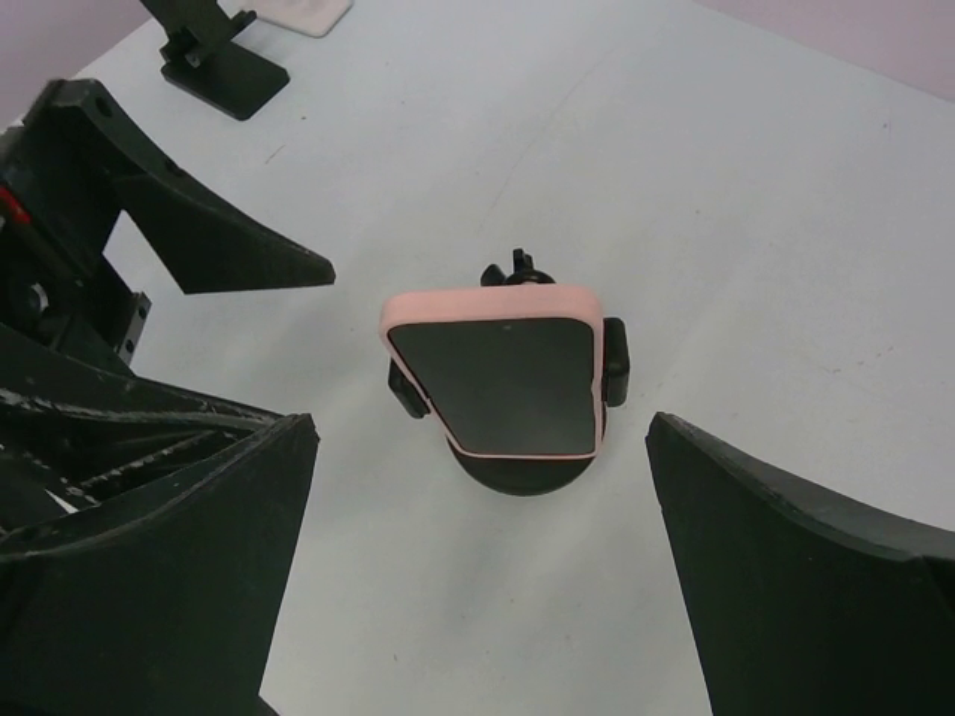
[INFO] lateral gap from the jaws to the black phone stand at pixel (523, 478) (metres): 0.03 right
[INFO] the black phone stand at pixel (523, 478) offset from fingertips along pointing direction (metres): 0.10
